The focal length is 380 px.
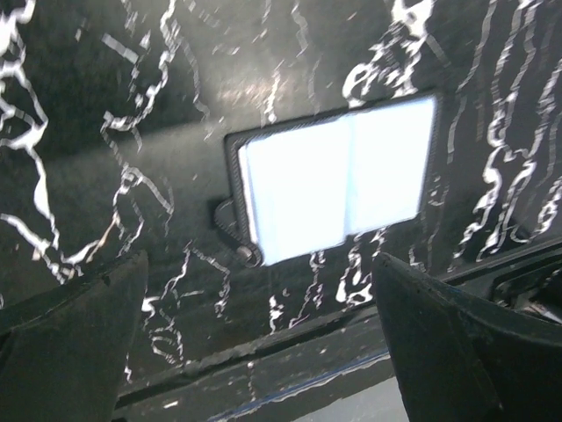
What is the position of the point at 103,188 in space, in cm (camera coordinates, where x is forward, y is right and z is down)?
(20.7, -9.9, -1.2)

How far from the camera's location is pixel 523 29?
0.276 m

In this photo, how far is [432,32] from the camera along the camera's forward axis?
0.806 ft

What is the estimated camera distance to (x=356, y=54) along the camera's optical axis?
23.1 centimetres

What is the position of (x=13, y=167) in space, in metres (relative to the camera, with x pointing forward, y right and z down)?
(0.183, -0.134, -0.022)

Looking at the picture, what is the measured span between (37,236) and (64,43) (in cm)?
10.4

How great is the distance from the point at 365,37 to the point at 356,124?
5.2 centimetres

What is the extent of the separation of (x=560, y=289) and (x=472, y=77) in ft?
1.057

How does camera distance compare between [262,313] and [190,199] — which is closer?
[190,199]

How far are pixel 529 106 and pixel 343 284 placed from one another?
213 millimetres

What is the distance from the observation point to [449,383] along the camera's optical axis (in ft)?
0.300

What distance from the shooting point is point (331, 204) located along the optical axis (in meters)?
0.268

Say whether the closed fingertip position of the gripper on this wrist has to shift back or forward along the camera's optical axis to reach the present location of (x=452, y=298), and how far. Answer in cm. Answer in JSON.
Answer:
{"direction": "back", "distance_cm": 5.1}

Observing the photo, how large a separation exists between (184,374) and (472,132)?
307 millimetres

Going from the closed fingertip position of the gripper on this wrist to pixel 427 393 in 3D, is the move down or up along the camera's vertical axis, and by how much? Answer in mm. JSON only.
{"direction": "down", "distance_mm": 30}

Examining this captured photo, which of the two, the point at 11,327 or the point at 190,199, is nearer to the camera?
the point at 11,327

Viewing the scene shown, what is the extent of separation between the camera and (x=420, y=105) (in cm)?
26.0

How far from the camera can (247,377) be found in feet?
1.154

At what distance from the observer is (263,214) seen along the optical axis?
25.1 cm

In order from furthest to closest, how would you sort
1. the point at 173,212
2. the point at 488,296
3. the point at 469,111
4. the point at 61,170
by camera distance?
the point at 488,296
the point at 469,111
the point at 173,212
the point at 61,170

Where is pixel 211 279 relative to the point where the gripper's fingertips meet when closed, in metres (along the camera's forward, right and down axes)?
(0.122, -0.041, 0.030)

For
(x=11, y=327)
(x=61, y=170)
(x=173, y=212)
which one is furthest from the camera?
(x=173, y=212)

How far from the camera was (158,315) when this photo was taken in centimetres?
26.8

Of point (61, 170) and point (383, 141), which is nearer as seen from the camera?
point (61, 170)

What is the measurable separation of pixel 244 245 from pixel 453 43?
0.195 metres

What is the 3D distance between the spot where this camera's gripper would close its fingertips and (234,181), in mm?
97

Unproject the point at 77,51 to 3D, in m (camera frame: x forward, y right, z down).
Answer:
(0.171, -0.094, -0.074)
